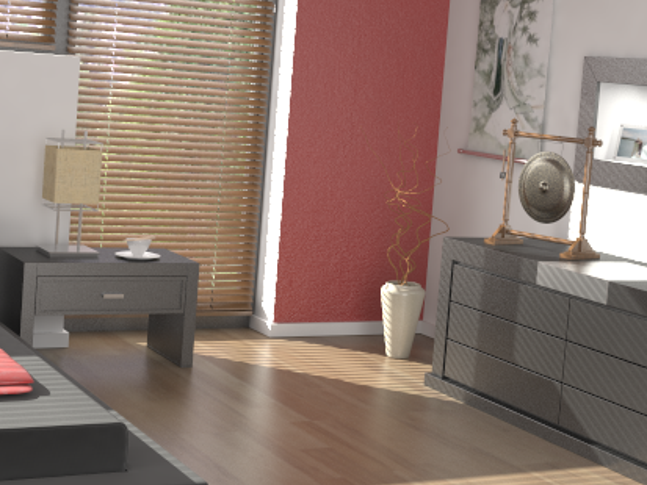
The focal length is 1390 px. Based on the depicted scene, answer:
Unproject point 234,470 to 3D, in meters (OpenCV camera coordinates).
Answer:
(-0.27, 0.69, 4.26)

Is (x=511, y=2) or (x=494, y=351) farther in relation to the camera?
(x=511, y=2)

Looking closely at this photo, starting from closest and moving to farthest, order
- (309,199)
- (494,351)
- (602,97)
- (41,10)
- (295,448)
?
(295,448) → (494,351) → (602,97) → (41,10) → (309,199)

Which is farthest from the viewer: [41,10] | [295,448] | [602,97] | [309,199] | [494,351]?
[309,199]

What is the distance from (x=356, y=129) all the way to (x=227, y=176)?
63 cm

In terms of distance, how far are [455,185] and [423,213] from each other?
0.81 feet

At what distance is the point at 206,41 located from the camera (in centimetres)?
627

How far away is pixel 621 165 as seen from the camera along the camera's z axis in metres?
5.38

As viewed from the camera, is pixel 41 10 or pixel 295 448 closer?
pixel 295 448

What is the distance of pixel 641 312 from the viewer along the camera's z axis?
14.6 ft

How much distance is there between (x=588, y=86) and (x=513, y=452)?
1.67 metres

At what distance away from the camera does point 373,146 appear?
6468 millimetres

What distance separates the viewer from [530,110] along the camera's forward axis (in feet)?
19.4

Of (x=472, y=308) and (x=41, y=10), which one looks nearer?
(x=472, y=308)

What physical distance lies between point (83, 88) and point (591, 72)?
2178 millimetres

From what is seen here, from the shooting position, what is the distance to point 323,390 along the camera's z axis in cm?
539

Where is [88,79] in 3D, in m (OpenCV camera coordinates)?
(-1.00, -0.70, 5.98)

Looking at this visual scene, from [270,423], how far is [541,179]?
4.61 feet

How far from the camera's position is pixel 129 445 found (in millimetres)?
3770

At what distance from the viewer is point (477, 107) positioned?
6.29 meters

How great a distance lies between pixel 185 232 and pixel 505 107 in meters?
1.54

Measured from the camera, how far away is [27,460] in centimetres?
342

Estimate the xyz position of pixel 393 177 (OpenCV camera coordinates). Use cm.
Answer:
(33, -31, 654)
